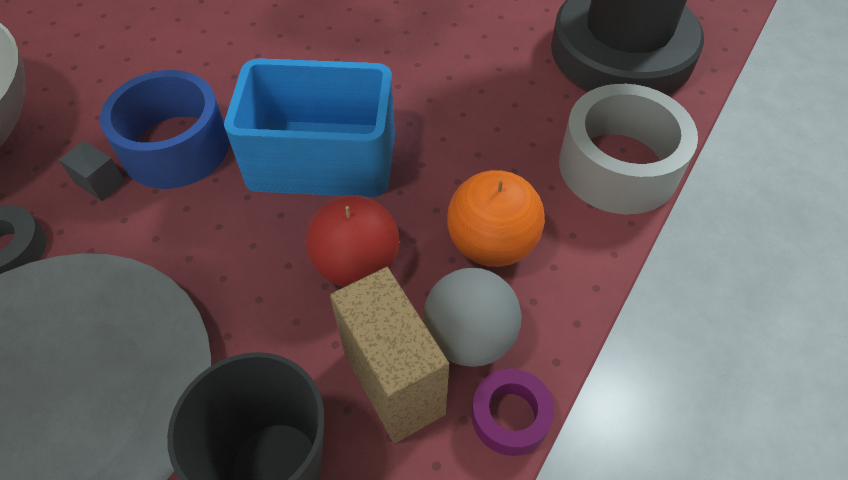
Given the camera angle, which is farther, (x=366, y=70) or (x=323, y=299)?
(x=366, y=70)

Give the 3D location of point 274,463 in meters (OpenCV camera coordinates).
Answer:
(-0.096, 0.144, 0.425)

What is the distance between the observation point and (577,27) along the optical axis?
2.031ft

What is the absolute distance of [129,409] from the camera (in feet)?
1.463

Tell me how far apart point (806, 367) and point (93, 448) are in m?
1.422

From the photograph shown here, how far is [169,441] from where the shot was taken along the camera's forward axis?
352 mm

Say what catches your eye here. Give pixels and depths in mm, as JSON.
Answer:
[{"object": "bin", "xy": [313, 109], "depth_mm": 582}, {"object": "block", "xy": [92, 170], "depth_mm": 529}]

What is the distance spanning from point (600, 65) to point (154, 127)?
40.5 centimetres

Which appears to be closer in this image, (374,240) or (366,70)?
(374,240)

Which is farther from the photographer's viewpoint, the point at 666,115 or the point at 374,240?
the point at 666,115

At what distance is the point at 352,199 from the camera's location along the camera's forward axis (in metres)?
0.476

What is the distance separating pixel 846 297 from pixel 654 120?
1232 mm

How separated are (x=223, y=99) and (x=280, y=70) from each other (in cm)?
9.8

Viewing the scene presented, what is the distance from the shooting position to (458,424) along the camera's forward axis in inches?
17.46

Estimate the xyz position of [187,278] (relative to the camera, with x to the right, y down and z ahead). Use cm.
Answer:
(-18.2, 3.0, 50.8)

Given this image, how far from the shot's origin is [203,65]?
643mm

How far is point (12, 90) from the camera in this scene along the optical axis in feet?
1.746

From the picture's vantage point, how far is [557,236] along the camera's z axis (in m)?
0.529
